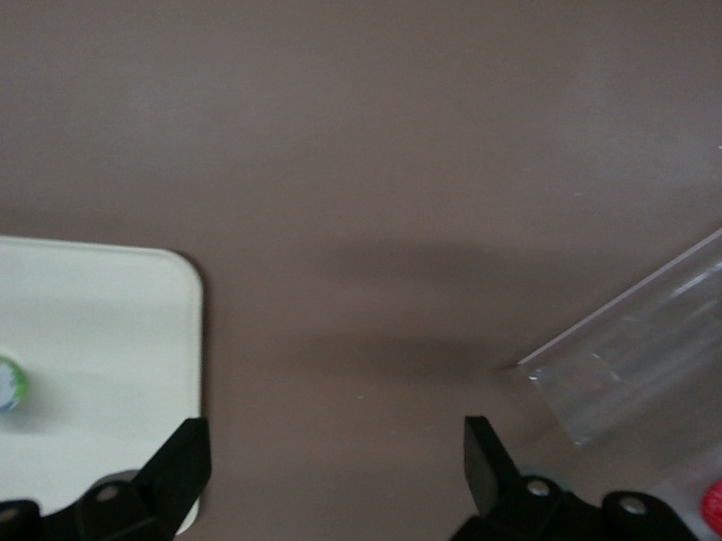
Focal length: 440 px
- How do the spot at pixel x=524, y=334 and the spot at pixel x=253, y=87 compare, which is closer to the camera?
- the spot at pixel x=253, y=87
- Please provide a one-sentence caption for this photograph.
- A gripper's two black fingers extend over a brown surface, between a white tray and a clear plastic container.
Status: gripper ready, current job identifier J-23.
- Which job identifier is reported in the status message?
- Job J-23
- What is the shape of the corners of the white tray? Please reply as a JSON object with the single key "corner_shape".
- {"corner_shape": "rounded"}
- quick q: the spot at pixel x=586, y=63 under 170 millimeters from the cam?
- no
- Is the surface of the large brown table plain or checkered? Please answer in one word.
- Plain
